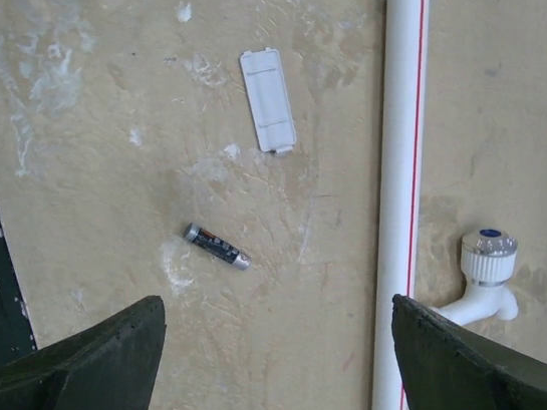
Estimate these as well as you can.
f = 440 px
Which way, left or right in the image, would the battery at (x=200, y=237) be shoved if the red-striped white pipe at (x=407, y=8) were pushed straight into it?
left

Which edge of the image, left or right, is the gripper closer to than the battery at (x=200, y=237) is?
right

